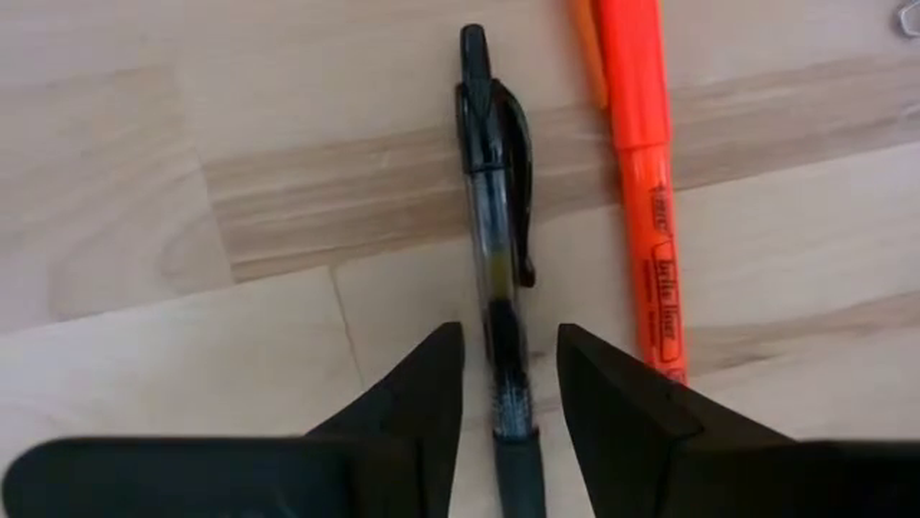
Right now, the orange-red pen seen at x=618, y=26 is 7 centimeters from the gripper tips.
